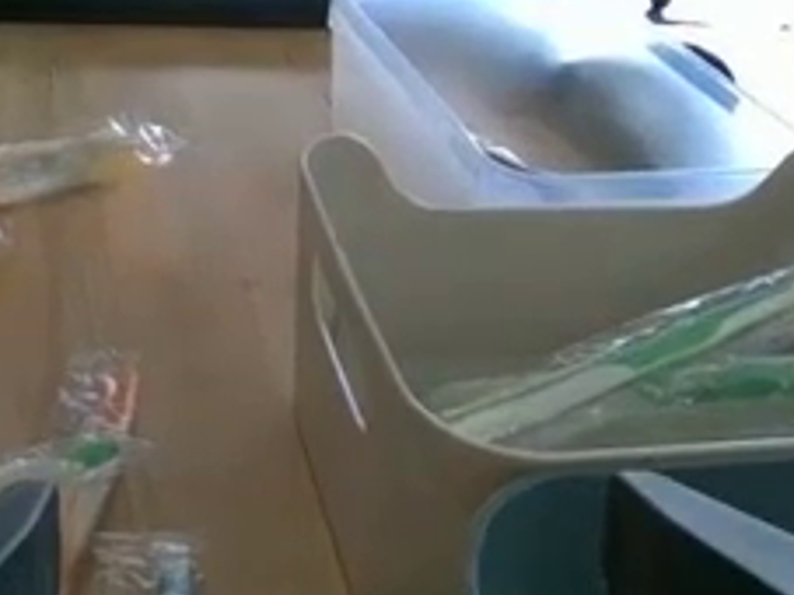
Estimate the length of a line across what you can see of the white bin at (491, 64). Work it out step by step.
True span ≈ 17.1 cm
Edges: (334, 89), (736, 89)
Span in the image = 736 − 334 = 402 px
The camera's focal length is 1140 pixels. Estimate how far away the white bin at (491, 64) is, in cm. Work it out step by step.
Distance = focal length × true span ÷ span in the image = 1140 × 17.1 ÷ 402 = 48.5 cm
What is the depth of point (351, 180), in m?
0.33
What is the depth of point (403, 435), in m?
0.24
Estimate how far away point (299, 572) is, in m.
0.29
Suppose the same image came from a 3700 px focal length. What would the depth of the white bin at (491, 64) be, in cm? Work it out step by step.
Distance = focal length × true span ÷ span in the image = 3700 × 17.1 ÷ 402 = 157.4 cm
